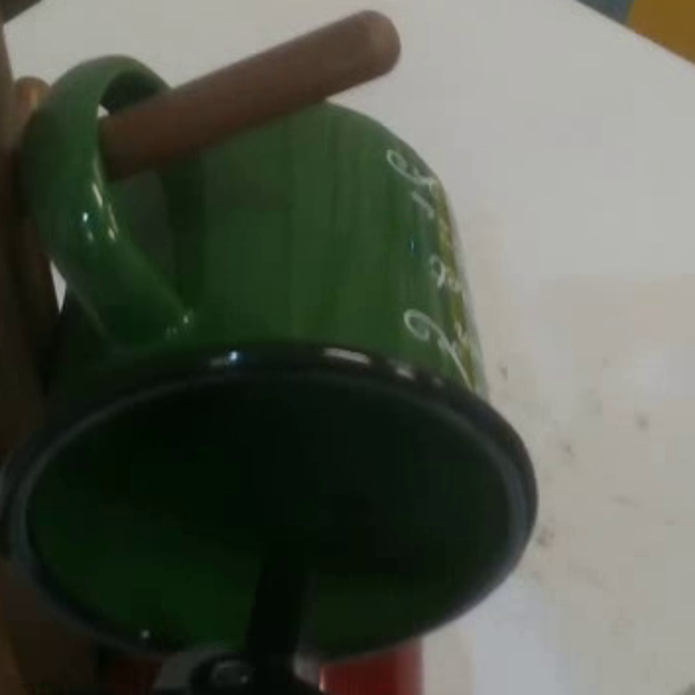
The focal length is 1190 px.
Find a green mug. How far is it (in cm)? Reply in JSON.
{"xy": [300, 436], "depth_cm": 22.7}
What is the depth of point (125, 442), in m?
0.22
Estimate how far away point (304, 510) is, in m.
0.23
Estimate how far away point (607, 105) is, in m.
0.62
